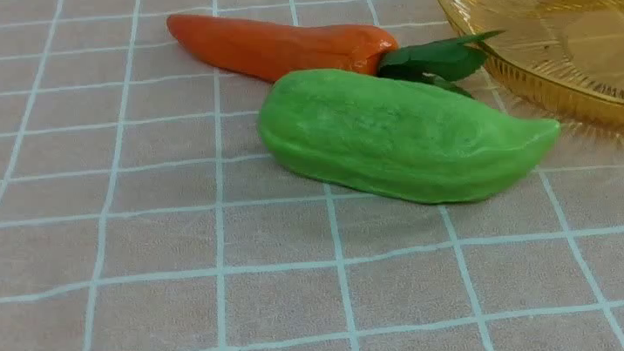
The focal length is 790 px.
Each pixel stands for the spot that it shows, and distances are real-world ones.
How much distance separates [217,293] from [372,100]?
0.100 m

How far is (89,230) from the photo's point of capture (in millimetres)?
334

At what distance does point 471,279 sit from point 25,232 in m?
0.184

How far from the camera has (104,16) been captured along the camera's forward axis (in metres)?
0.493

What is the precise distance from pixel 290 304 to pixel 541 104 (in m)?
0.165

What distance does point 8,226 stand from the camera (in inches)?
13.33

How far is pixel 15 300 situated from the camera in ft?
0.996

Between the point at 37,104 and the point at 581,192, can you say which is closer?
the point at 581,192

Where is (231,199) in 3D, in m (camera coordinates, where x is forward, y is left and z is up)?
(0.345, 0.035, -0.011)

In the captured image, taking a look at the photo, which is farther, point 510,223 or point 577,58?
point 577,58

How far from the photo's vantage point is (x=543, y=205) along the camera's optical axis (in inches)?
13.05

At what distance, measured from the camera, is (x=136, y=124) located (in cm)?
39.6

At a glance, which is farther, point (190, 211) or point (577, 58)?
point (577, 58)

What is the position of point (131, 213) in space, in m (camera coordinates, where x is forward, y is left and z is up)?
(0.341, 0.077, -0.017)

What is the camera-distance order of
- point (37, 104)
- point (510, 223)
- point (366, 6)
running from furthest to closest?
point (366, 6)
point (37, 104)
point (510, 223)

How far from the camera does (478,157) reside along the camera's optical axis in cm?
31.1

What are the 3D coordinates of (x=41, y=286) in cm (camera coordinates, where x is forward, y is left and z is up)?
(30.9, 10.4, -4.3)

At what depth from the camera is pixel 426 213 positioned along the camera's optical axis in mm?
331

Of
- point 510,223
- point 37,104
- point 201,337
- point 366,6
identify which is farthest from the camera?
point 366,6

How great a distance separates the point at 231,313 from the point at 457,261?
0.091 meters

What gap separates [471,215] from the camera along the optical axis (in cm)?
32.9

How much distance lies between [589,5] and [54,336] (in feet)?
1.173

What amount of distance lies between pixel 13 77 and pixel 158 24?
3.50 inches
